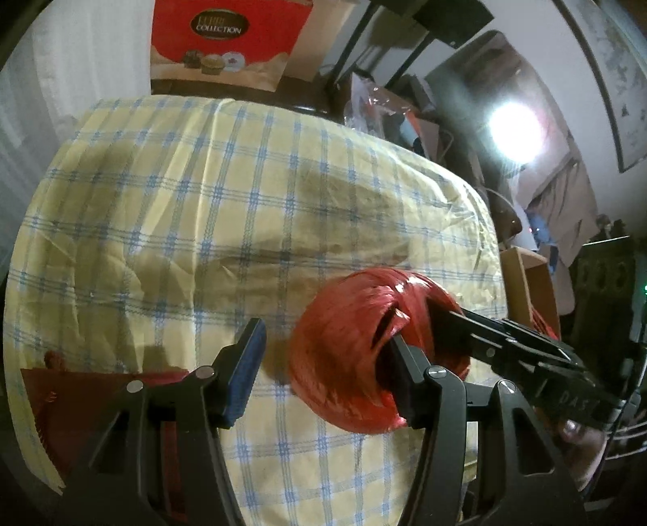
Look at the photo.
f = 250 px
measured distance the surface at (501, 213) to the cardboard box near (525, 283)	23 cm
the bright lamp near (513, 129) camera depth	41 cm
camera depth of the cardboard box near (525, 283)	29 cm
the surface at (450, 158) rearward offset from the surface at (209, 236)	46 cm
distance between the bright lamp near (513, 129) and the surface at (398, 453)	68 cm
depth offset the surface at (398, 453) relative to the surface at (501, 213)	-28 cm
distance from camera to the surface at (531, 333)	13 cm
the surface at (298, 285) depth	18 cm
